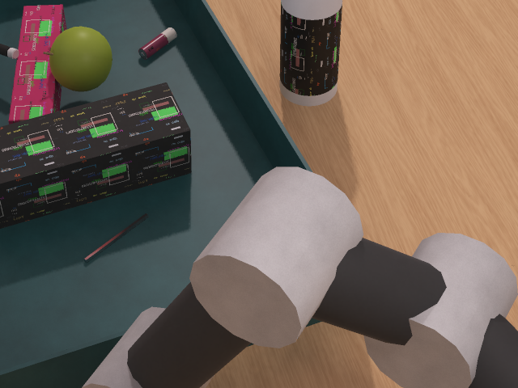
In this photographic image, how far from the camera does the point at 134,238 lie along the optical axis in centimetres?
114.4

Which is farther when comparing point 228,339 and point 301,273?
point 228,339

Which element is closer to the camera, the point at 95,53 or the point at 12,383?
the point at 12,383

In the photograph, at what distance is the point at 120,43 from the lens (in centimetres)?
135.0

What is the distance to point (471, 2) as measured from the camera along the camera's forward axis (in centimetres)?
140.7

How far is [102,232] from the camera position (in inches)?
45.28

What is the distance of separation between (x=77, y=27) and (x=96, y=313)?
0.325m

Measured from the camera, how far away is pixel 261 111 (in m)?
1.195

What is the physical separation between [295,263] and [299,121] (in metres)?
0.619

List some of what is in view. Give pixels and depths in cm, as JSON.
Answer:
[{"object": "box", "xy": [35, 65], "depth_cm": 126.5}]

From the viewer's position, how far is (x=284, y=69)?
1.261 metres

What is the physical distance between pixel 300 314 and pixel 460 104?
67.5 cm

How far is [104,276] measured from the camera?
3.649ft

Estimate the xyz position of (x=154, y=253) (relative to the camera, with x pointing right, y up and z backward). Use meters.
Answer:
(-0.101, -0.058, -1.131)

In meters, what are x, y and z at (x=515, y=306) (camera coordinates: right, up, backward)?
(0.239, -0.105, -1.089)

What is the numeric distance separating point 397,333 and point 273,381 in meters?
0.328

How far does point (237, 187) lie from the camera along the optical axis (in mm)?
1192

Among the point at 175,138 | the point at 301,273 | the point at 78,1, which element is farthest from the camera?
the point at 78,1
